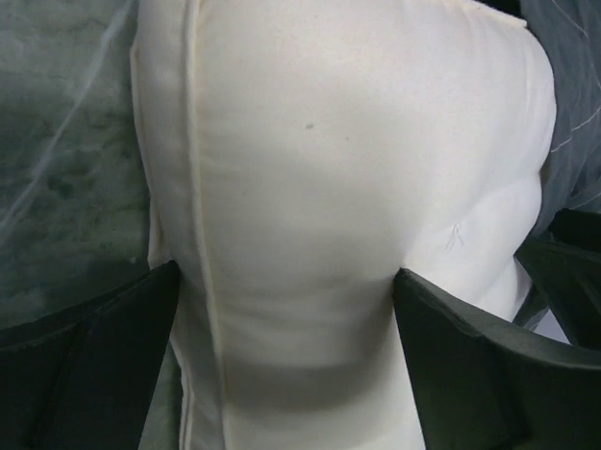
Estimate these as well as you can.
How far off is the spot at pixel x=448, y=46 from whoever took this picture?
13.6 centimeters
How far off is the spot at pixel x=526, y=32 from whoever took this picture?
19.0 centimeters
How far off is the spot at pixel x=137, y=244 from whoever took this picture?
15.1 centimeters
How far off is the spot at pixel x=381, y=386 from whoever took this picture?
14.7 centimeters
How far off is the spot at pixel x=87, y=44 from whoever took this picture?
11.8 centimeters
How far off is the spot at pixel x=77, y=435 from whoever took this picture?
8.2 centimeters
